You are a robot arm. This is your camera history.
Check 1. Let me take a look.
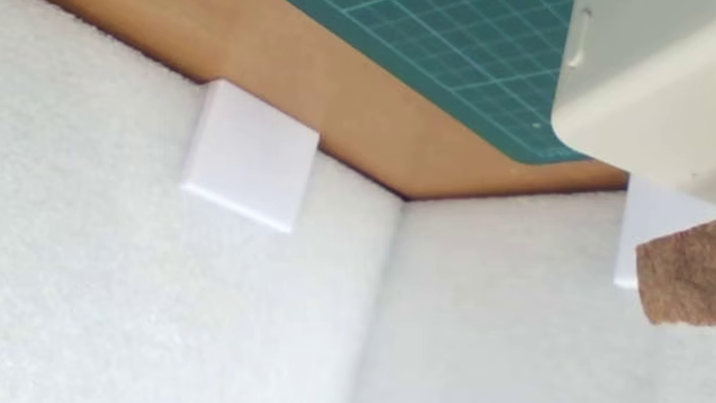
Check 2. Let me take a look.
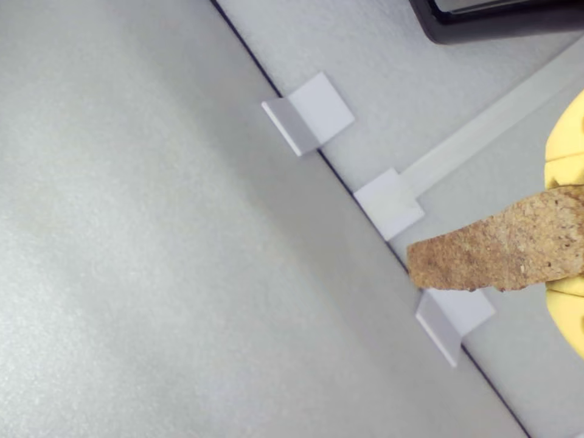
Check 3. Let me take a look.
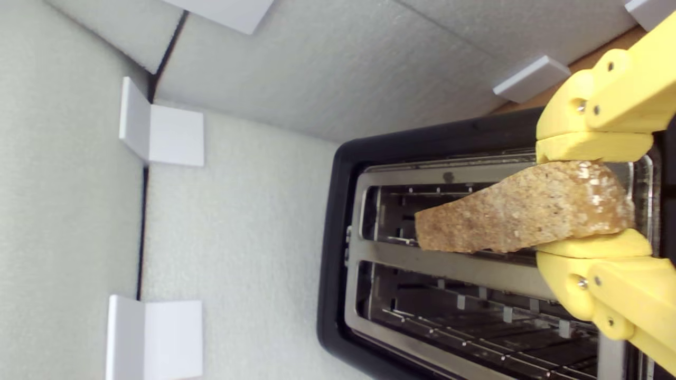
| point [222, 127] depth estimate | 50.2 cm |
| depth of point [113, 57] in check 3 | 40.3 cm |
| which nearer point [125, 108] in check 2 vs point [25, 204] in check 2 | Point [25, 204] in check 2 |
